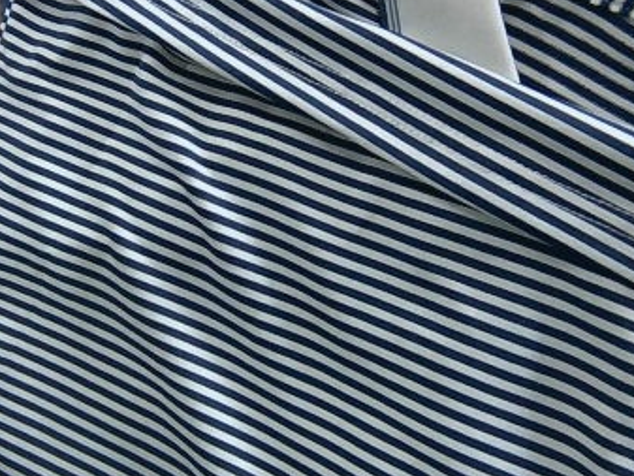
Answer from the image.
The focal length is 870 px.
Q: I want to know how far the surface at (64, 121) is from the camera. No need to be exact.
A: 35 cm
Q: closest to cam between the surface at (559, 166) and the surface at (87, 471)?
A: the surface at (559, 166)
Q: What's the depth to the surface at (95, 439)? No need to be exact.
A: 34 cm
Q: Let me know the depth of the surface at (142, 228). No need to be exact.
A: 34 cm
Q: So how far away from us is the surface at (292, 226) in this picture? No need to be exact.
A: 32 cm
